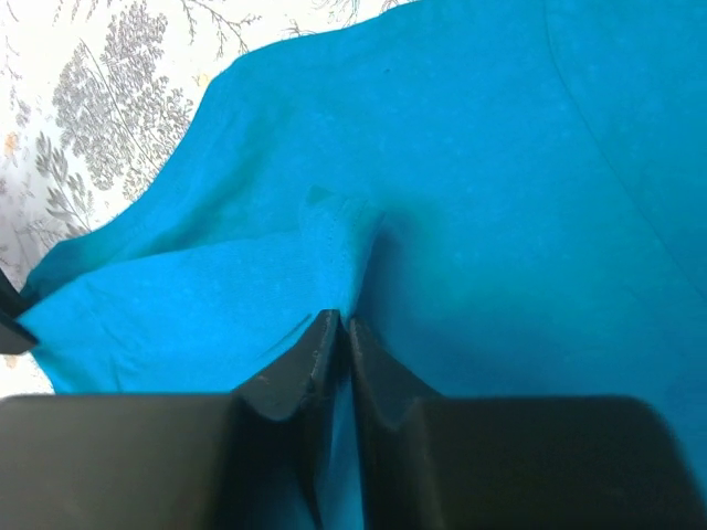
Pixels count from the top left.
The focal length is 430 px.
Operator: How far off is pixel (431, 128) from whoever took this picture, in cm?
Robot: Its depth is about 17.0 cm.
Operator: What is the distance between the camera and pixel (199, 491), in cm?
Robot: I'd estimate 3.1 cm.
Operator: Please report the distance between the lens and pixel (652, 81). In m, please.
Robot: That's 0.136 m.
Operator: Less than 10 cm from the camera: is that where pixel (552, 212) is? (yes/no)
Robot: no
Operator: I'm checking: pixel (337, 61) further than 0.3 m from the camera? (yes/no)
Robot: no
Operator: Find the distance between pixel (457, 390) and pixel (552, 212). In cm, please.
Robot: About 7.1 cm, straight-line.
